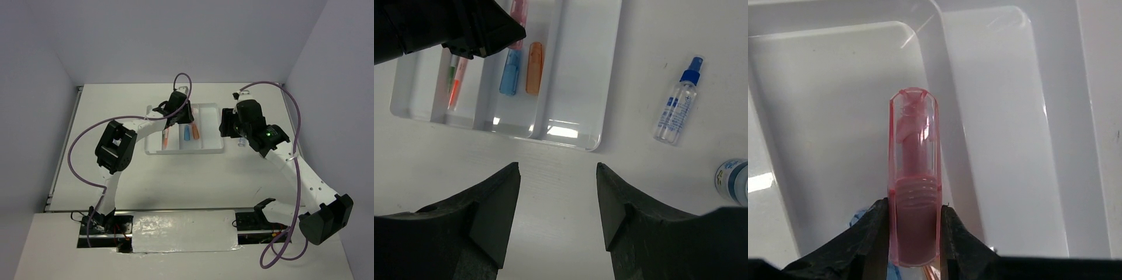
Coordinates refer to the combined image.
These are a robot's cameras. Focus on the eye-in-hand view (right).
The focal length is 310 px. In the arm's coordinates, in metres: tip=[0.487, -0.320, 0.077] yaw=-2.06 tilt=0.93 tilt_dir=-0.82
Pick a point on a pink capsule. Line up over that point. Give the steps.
Pink capsule: at (913, 197)
Going straight down, the gripper lands at: (915, 211)
Gap right in the picture ≈ -0.007 m
Gap up in the picture ≈ 0.009 m
Picture right, in the arm's axes = (cos(yaw), sin(yaw)) = (cos(-2.06), sin(-2.06)) = (-0.470, -0.883)
Picture up, in the arm's axes = (-sin(yaw), cos(yaw)) = (0.883, -0.470)
Move = gap right * picture right + gap up * picture up = -0.007 * (-0.470, -0.883) + 0.009 * (0.883, -0.470) = (0.011, 0.002) m
Target = tip + move = (0.487, -0.320) + (0.011, 0.002) = (0.498, -0.318) m
Distance to move = sqrt(0.011^2 + 0.002^2) = 0.011 m
Lined up to begin with (within 0.02 m)? 0.011 < 0.02, so yes
